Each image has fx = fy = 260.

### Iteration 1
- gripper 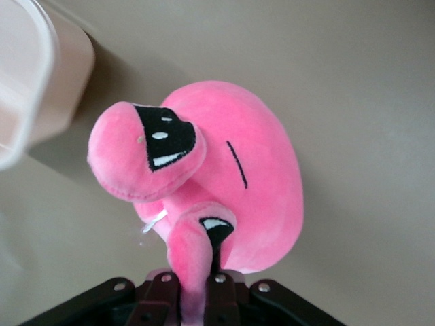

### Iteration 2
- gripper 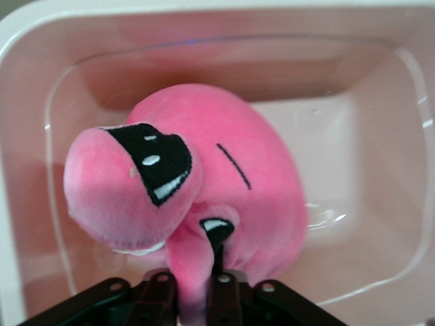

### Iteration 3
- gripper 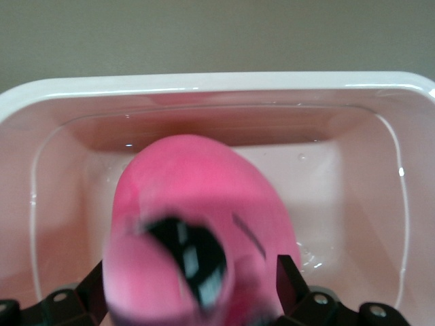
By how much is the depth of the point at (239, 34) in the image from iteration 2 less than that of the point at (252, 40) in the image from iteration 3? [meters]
0.129m
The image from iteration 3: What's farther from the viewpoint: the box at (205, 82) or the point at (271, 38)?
The point at (271, 38)
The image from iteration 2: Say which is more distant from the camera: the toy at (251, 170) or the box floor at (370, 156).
The box floor
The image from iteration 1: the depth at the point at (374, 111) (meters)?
0.420m
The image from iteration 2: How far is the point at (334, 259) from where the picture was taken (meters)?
0.283m
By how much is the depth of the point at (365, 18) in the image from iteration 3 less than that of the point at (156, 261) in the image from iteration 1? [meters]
0.226m
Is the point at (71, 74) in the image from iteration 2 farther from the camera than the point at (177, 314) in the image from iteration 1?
Yes
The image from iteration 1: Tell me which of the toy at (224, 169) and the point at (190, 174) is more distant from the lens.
The toy at (224, 169)
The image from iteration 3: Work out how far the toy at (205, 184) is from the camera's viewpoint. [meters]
0.183m
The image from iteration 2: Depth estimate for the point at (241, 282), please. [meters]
0.123m
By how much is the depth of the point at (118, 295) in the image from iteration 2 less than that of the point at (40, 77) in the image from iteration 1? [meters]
0.201m
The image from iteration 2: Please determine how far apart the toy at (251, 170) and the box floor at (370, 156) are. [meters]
0.192m
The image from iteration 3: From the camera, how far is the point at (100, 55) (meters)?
0.291m
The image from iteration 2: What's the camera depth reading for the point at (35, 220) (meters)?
0.165m
